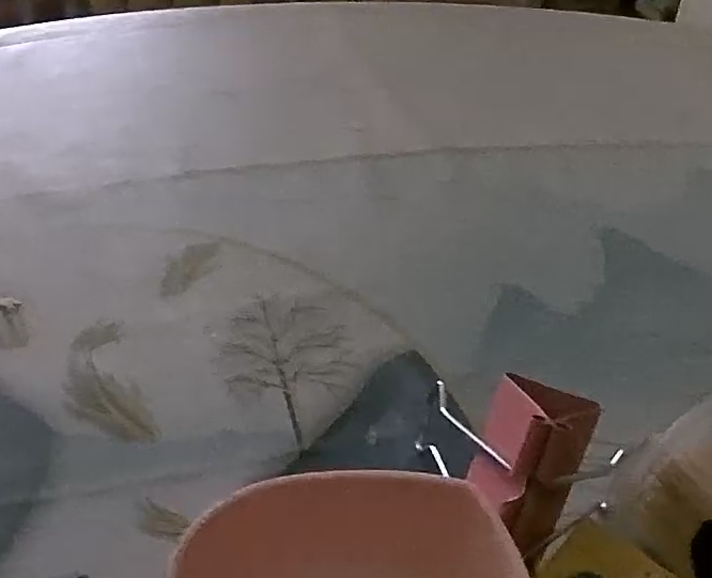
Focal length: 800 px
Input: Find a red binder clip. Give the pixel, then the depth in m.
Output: (537, 456), 0.163 metres
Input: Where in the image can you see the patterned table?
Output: (339, 194)
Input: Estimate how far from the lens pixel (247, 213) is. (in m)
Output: 0.300 metres
